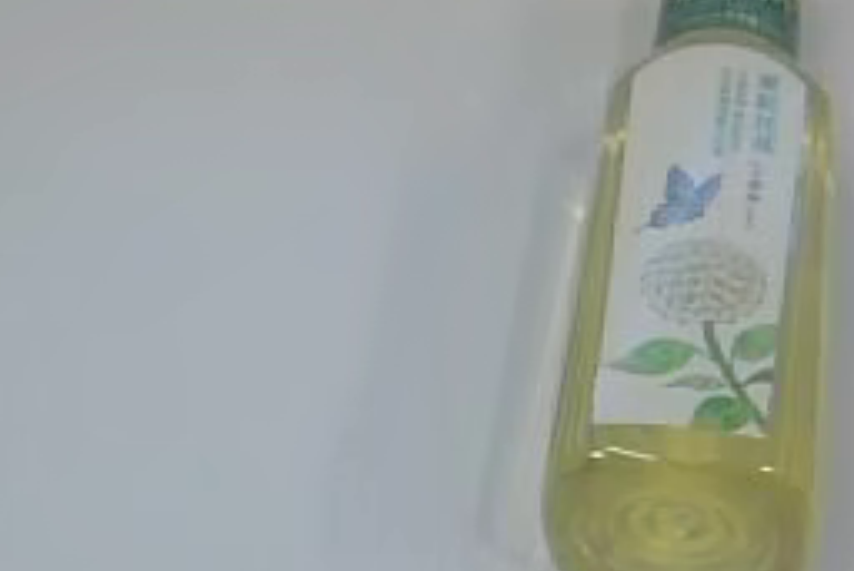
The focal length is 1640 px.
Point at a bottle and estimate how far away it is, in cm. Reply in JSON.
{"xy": [682, 465], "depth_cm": 34.1}
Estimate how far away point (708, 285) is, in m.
0.367
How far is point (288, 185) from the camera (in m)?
0.467
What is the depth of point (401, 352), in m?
0.431
